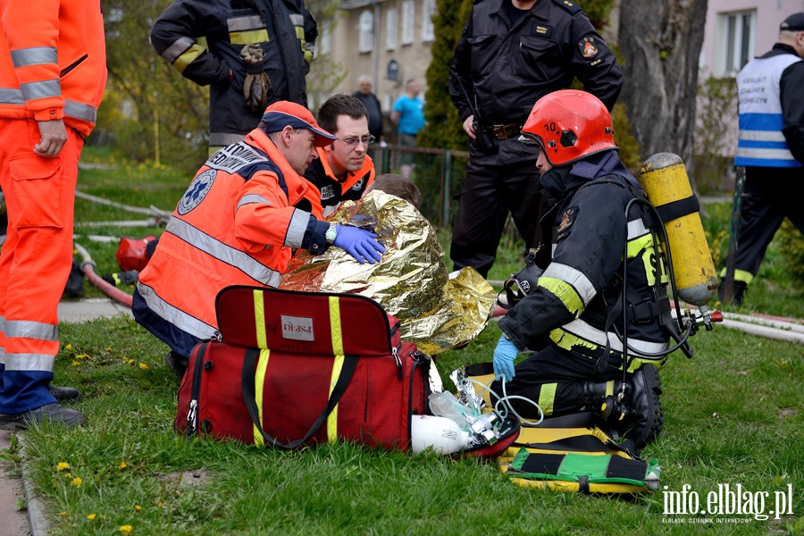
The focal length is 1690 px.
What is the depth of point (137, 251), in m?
13.258
